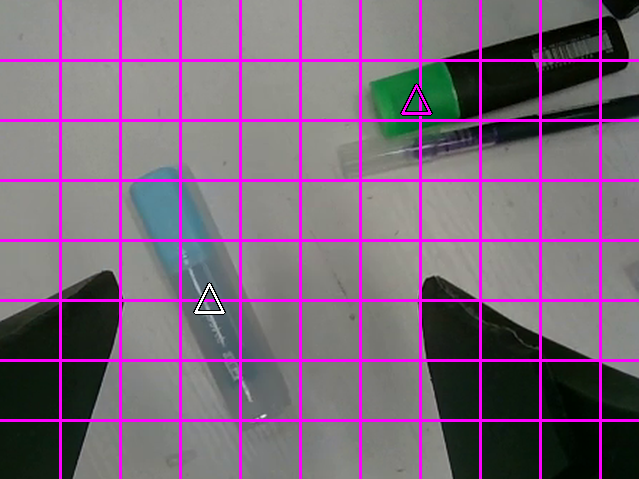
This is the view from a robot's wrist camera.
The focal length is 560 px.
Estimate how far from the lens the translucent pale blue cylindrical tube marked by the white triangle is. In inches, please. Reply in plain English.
Roughly 10.0in from the viewpoint.
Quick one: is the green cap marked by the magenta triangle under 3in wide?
Yep
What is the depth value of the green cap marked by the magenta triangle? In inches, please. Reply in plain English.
That's 9.3in.
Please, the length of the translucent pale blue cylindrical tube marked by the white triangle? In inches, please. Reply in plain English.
It measures roughly 4.8in.
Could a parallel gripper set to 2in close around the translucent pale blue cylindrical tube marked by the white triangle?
Yep
